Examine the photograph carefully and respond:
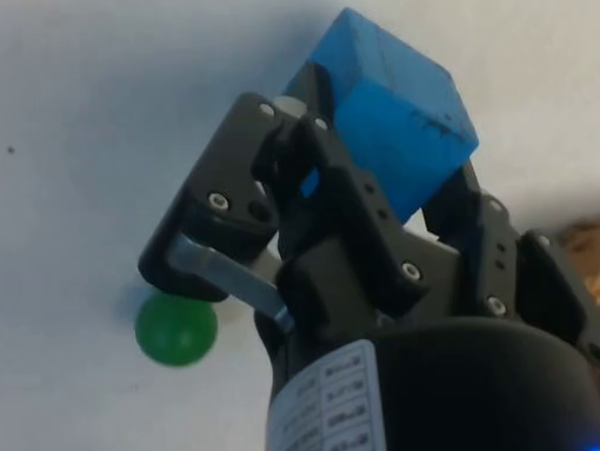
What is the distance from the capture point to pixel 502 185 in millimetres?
368

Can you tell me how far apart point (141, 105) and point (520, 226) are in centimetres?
20.9

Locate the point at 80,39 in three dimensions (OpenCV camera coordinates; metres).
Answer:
(-0.089, -0.076, 0.292)

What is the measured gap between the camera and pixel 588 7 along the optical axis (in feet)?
1.01

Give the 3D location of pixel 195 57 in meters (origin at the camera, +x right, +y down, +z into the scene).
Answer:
(-0.044, -0.071, 0.302)

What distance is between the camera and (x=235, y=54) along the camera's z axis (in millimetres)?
303

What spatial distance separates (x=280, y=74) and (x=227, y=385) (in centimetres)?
22.3

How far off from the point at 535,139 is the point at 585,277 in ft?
0.23

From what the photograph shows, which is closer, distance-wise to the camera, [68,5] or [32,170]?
[68,5]

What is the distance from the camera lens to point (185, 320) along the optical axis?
1.196 ft

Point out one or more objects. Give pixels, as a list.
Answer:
- blue cube (398, 124)

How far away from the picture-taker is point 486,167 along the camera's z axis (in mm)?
359

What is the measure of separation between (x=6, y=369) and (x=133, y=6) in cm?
24.4

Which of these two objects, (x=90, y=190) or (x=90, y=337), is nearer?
(x=90, y=190)

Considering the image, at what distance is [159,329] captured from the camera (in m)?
0.36

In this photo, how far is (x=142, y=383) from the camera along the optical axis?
0.44 metres

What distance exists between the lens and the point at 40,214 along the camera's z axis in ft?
1.15

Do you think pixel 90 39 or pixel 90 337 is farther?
pixel 90 337
